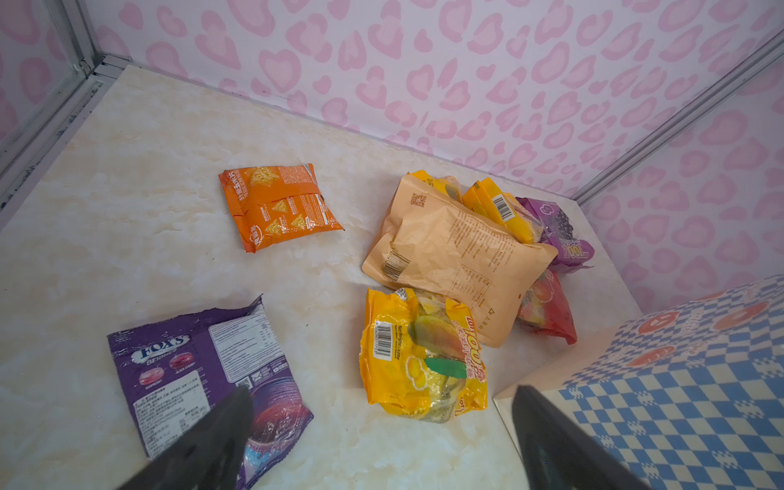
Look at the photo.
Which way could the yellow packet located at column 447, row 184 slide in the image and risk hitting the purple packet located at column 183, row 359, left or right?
left
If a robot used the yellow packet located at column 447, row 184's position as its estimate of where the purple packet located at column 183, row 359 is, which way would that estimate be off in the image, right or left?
right
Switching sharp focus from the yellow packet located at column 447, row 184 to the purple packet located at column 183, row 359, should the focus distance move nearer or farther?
nearer
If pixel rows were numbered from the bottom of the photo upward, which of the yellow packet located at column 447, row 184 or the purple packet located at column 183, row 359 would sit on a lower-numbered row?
the purple packet
